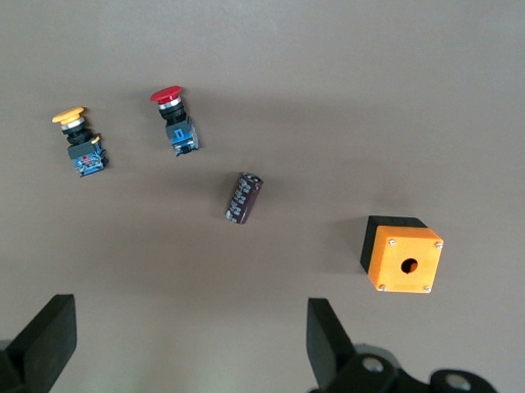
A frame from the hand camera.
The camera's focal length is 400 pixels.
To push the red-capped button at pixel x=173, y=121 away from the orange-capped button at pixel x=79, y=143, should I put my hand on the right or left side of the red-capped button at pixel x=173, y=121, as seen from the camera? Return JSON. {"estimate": "left"}
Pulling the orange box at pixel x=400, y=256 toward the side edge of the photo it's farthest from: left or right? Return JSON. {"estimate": "left"}
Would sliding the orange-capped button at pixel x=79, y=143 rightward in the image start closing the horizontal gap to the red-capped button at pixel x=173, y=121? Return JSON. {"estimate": "yes"}
